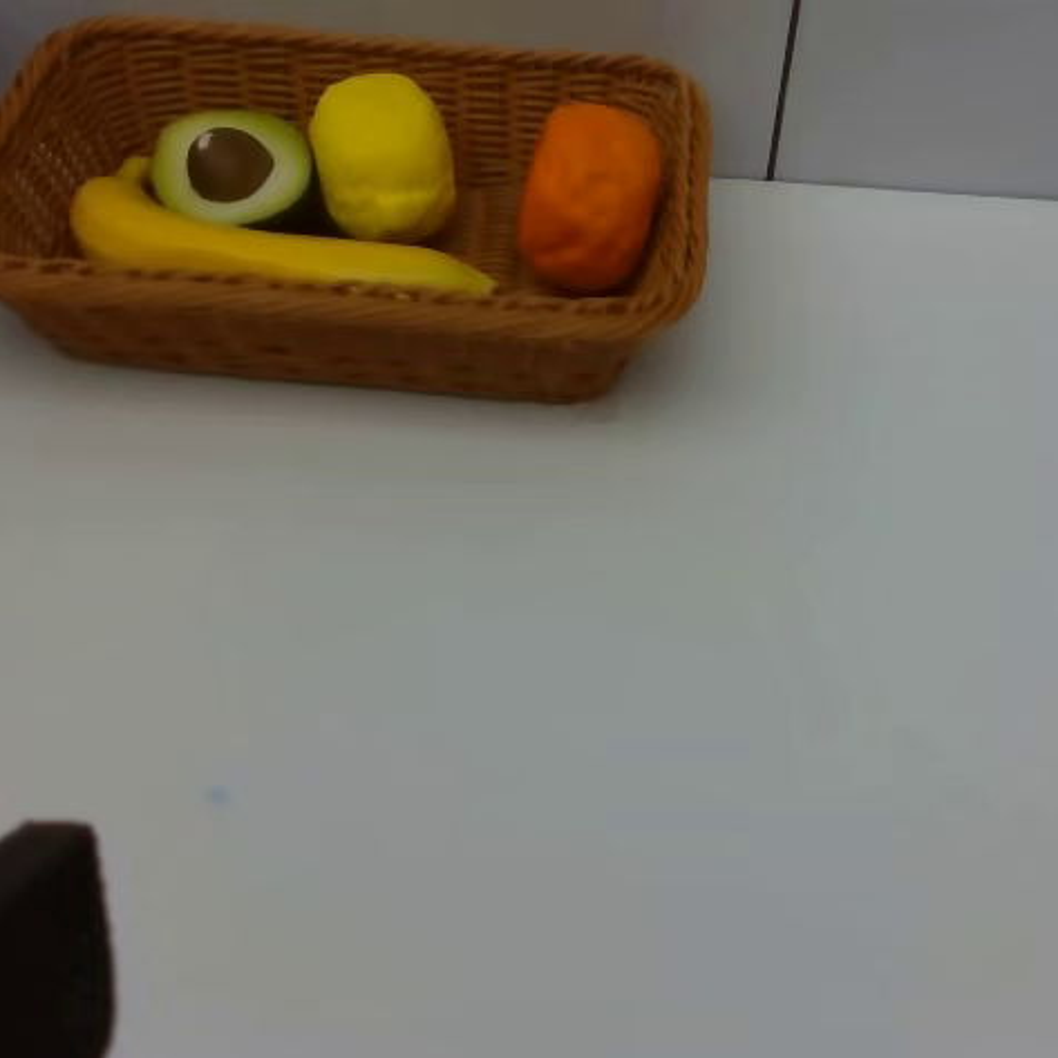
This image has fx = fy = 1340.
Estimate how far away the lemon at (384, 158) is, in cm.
57.0
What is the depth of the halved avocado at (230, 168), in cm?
57.1
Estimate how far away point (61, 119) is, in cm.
59.1
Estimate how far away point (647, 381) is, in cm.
57.4
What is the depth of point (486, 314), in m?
0.490
